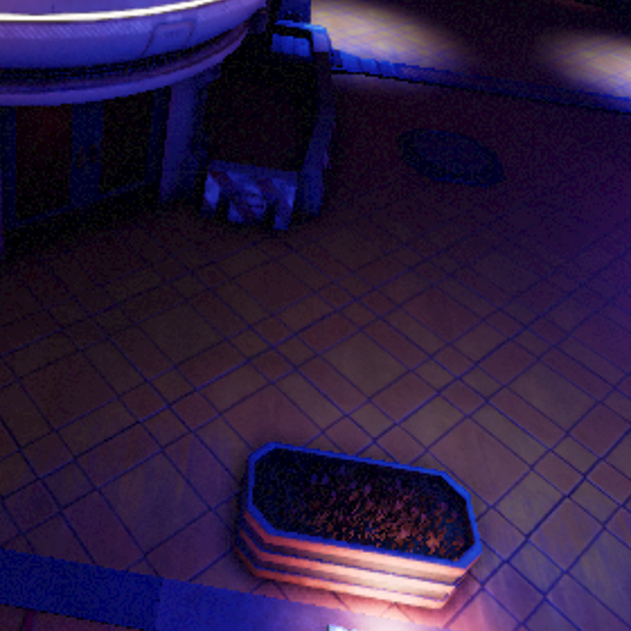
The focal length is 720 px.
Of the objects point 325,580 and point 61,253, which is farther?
point 61,253

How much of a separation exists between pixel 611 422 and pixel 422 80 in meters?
9.84

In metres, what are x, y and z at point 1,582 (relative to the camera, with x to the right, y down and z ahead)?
(-3.02, 2.50, 6.93)

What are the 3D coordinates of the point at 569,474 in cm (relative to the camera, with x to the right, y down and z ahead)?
(286, 175, 977)

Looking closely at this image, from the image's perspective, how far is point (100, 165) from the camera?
1023 cm

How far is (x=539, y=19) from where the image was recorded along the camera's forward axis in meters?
22.8

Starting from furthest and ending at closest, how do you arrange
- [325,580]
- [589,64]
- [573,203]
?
[589,64] → [573,203] → [325,580]

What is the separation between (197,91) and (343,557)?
6.79 meters

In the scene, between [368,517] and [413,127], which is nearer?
[368,517]

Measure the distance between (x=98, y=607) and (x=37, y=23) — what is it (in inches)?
224

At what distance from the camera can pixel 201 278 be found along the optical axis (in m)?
10.7

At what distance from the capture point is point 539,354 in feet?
36.9

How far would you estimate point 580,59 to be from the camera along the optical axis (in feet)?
67.8

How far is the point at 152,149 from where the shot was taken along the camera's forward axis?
10.8 meters

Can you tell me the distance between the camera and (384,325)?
10883 millimetres

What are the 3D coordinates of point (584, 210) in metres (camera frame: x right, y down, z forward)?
(4.86, -2.10, 14.54)

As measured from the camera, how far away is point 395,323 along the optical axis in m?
11.0

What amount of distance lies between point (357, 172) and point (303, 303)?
4.06 metres

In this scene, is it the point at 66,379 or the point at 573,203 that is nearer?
the point at 66,379

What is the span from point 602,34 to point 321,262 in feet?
52.3

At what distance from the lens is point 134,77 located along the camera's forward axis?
804cm

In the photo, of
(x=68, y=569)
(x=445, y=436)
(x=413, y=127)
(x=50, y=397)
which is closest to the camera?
(x=68, y=569)

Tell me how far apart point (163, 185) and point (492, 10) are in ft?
51.3
